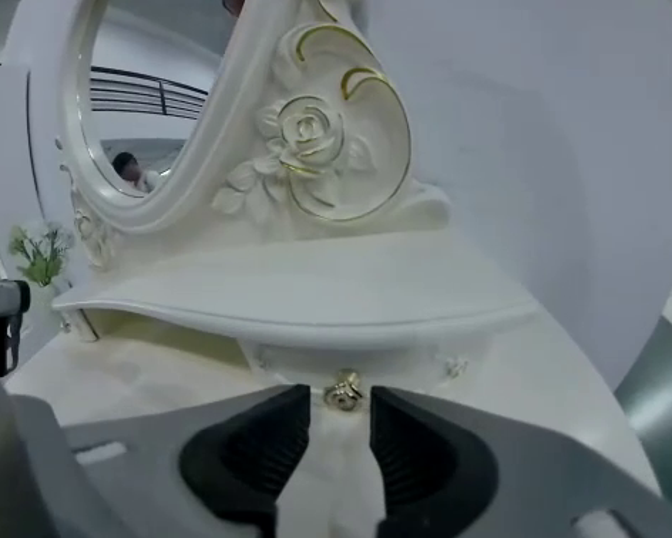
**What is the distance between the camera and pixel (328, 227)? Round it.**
~21 centimeters.

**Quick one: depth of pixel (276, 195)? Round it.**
~21 centimeters.

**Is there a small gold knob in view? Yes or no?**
Yes.

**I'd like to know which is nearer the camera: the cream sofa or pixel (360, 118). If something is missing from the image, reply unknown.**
unknown

